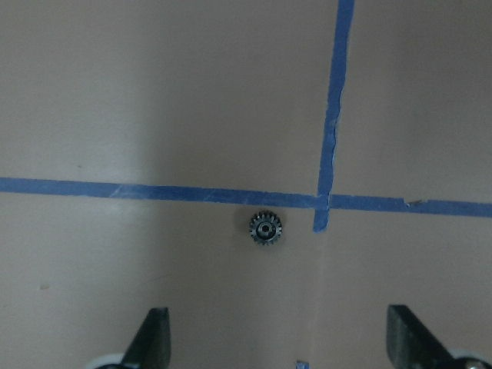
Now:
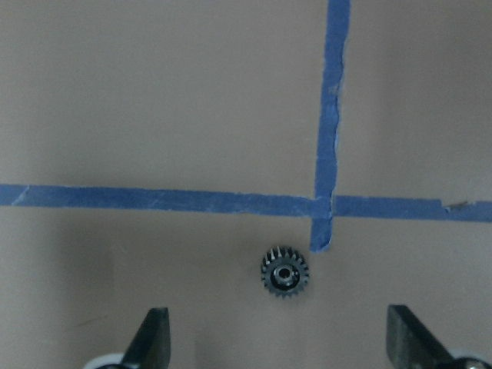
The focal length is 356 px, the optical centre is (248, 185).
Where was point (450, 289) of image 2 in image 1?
[408, 259]
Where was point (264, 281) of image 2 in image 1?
[280, 252]
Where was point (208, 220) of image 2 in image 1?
[244, 209]
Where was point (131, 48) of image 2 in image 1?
[195, 92]
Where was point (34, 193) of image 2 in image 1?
[125, 189]
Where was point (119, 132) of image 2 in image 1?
[185, 149]
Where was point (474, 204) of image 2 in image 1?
[426, 201]
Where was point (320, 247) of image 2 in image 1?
[320, 229]
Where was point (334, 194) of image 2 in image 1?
[331, 193]
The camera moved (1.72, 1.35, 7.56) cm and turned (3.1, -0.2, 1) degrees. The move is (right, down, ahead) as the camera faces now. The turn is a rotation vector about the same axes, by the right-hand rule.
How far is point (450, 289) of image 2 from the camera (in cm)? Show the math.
In image 1: (408, 259)
Lens distortion: small
With the camera's turn undone = (408, 259) rotated by (-3.1, 0.2, -1) degrees = (413, 277)
Parallax in x = 413 − 450 = -37 px
Pixels from centre = 413 − 248 = 165 px
Depth = (focal length × move right − pixels from centre × move ahead) ÷ parallax = (356 × 1.72 − 165 × 7.56) ÷ (-37) = (612.32 − 1247.4) ÷ (-37) = -635.08 ÷ (-37) = 17.2 cm
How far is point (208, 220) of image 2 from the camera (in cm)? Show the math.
In image 1: (244, 209)
Lens distortion: small
With the camera's turn undone = (244, 209) rotated by (-3.1, 0.2, -1) degrees = (246, 228)
Parallax in x = 246 − 208 = 38 px
Pixels from centre = 246 − 248 = -2 px
Depth = (focal length × move right − pixels from centre × move ahead) ÷ parallax = (356 × 1.72 − (-2) × 7.56) ÷ 38 = (612.32 − (-15.12)) ÷ 38 = 627.44 ÷ 38 = 16.5 cm
